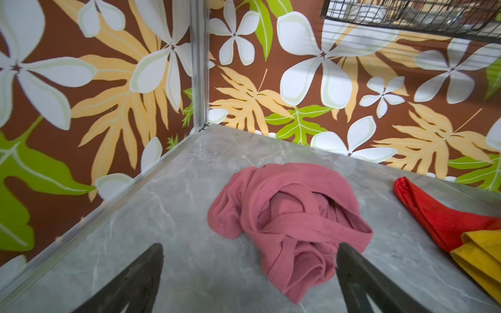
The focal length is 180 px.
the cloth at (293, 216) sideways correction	Right 5.6 centimeters
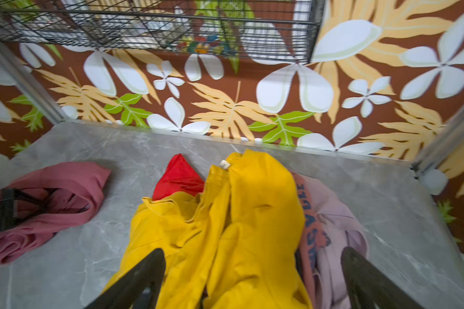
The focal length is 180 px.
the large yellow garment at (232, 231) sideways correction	Left 2.3 centimeters
